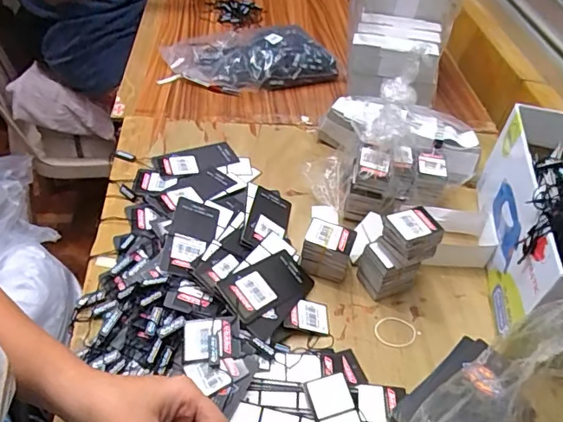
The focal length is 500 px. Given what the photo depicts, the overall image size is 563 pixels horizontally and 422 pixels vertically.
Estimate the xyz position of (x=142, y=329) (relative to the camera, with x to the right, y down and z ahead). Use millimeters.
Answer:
(-130, 111, 467)

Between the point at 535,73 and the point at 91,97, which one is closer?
the point at 535,73

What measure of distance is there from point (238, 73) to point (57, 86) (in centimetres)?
62.8

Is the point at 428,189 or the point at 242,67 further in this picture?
the point at 242,67

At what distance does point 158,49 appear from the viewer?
0.872m

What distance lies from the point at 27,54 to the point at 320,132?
3.211 feet

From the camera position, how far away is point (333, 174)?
0.637 m

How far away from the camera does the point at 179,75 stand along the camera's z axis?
82.1 centimetres

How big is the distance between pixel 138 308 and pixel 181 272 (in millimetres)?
52

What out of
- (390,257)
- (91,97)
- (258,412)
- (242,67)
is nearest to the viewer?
(258,412)

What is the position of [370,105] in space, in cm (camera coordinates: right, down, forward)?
(12.1, -14.5, 68.2)

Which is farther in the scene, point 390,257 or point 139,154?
point 139,154

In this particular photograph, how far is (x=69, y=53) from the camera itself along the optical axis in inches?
44.11

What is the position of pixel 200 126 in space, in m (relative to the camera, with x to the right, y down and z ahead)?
(-0.117, -0.123, 0.726)

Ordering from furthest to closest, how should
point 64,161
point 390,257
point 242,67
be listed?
point 64,161 > point 242,67 > point 390,257

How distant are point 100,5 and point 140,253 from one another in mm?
786

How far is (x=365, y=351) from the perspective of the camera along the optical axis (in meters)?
0.498

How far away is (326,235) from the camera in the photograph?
1.763 feet

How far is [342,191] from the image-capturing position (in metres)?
0.620

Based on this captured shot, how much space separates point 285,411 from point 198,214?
23.7cm

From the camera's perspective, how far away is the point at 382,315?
0.532 metres

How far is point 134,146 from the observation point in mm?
680

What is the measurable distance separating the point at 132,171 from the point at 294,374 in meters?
0.345
